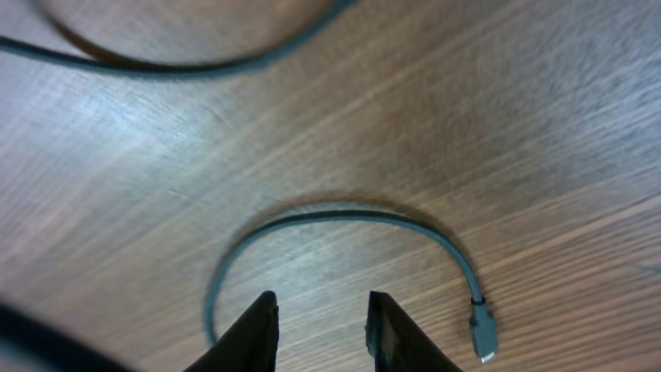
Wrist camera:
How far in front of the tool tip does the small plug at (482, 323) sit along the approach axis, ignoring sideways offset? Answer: 2 inches
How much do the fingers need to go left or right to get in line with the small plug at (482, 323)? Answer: right by 3 inches
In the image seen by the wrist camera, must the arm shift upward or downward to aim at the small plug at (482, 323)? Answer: down
